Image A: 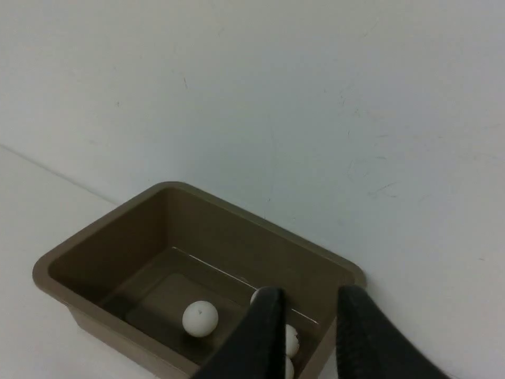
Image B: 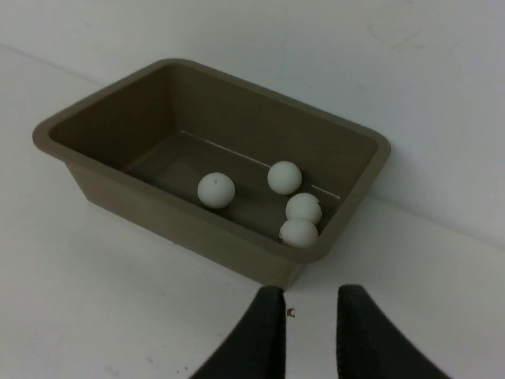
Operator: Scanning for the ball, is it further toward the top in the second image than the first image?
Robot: yes
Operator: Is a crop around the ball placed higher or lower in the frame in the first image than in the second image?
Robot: lower
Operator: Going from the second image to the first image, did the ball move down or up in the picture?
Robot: down
